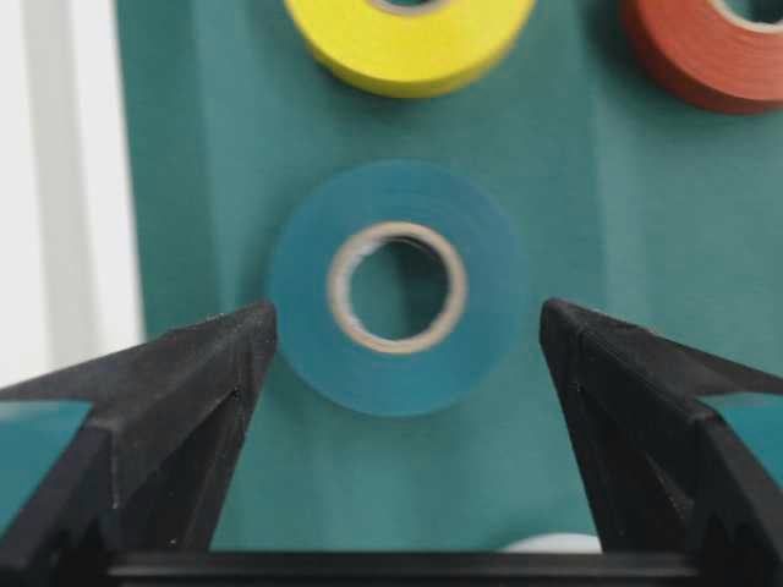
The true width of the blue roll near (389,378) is 7 centimeters.
